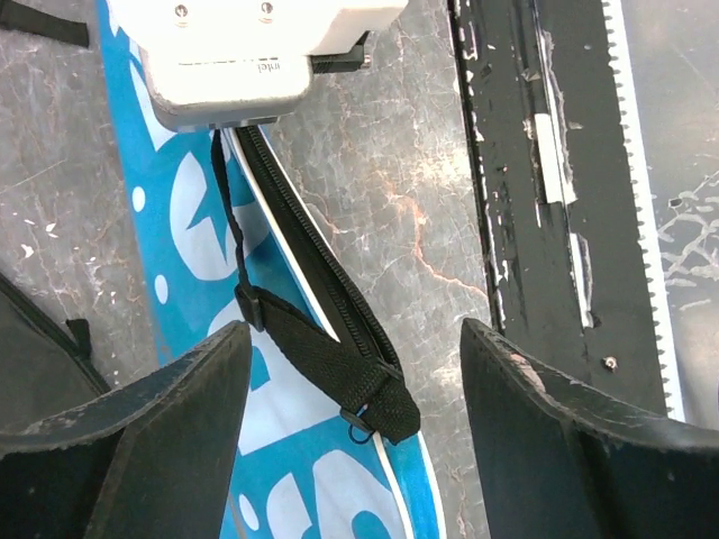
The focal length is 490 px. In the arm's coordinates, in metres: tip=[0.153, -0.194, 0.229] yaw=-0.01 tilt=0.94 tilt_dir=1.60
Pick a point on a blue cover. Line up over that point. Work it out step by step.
Blue cover: pixel (315, 487)
Where the gripper would land: (359, 325)
Error right in the image: about -0.022 m
Error up in the image: about -0.073 m
Image right, in the arm's axes = (cos(yaw), sin(yaw)) = (cos(-0.01), sin(-0.01)) = (1.000, -0.010)
Image up, in the arm's axes = (-sin(yaw), cos(yaw)) = (0.010, 1.000)
Move = error right * image right + error up * image up = -0.022 * (1.000, -0.010) + (-0.073) * (0.010, 1.000) = (-0.023, -0.073) m
Goal = tip + move = (0.153, -0.194) + (-0.023, -0.073) = (0.130, -0.267) m
Length of the move = sqrt((-0.023)^2 + (-0.073)^2) = 0.077 m
Already lined up (within 0.02 m)? 0.077 >= 0.02, so no
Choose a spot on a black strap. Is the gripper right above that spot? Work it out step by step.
Black strap: pixel (33, 23)
Where the gripper would land: (359, 325)
Error right in the image: about -0.267 m
Error up in the image: about 0.230 m
Image right, in the arm's axes = (cos(yaw), sin(yaw)) = (cos(-0.01), sin(-0.01)) = (1.000, -0.010)
Image up, in the arm's axes = (-sin(yaw), cos(yaw)) = (0.010, 1.000)
Move = error right * image right + error up * image up = -0.267 * (1.000, -0.010) + 0.230 * (0.010, 1.000) = (-0.265, 0.233) m
Goal = tip + move = (0.153, -0.194) + (-0.265, 0.233) = (-0.112, 0.039) m
Length of the move = sqrt((-0.265)^2 + 0.233^2) = 0.353 m
Lined up (within 0.02 m)? 0.353 >= 0.02, so no
